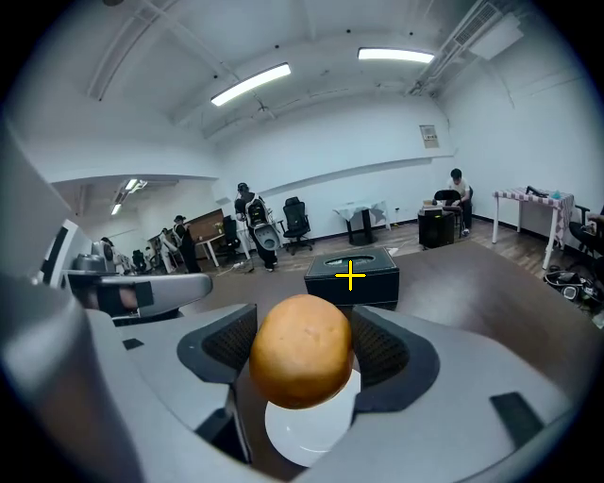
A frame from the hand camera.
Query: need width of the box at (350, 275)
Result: 0.148 meters or so.
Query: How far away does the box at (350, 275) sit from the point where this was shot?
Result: Its depth is about 0.295 meters.
